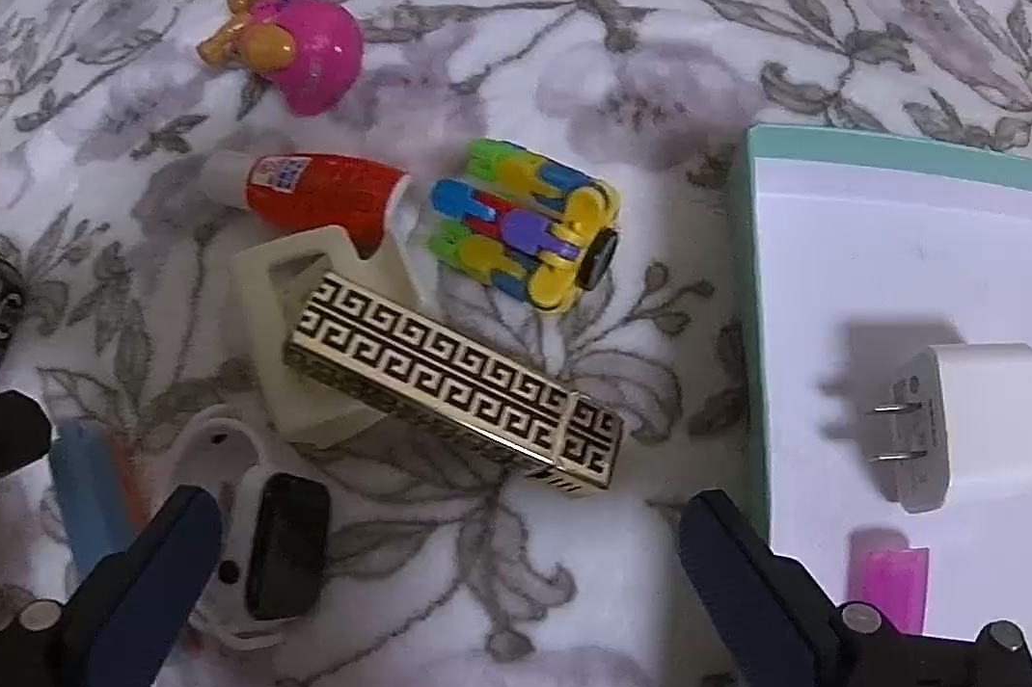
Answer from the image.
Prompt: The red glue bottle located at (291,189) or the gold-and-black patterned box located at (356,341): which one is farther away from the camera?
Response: the red glue bottle

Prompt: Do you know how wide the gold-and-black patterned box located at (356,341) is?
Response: approximately 2.2 cm

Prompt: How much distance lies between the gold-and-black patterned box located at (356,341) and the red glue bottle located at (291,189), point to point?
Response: approximately 6.7 cm

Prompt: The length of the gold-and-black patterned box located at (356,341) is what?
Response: approximately 7.8 cm

